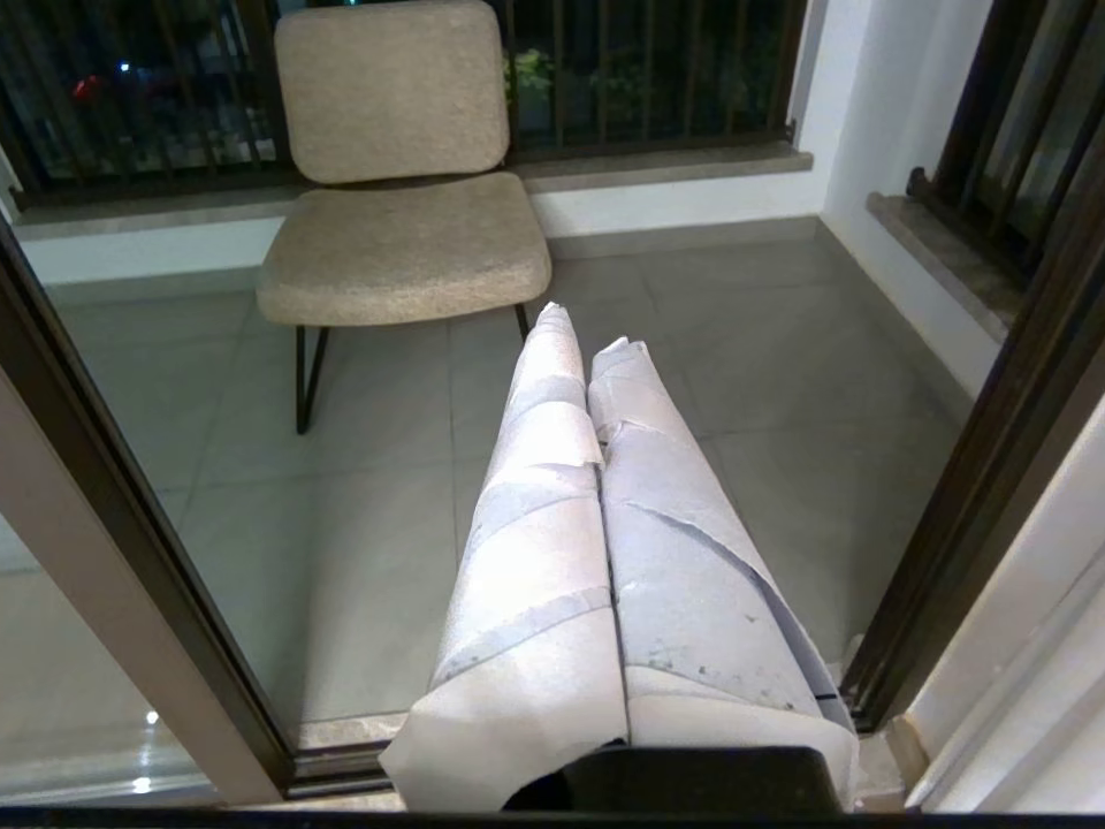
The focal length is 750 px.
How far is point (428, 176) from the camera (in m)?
1.896
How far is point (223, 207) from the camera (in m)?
2.053
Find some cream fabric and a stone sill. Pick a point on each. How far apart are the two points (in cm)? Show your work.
Cream fabric: at (388, 67), depth ≈ 171.5 cm
Stone sill: at (685, 165), depth ≈ 209.5 cm
Difference in the image plane ≈ 77.5 cm
Depth difference = 209.5 - 171.5 = 38.0 cm
Straight-line distance = √(difference in the image plane² + depth difference²) = √(77.5² + 38.0²) = 86.3 cm
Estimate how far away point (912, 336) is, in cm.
186.8
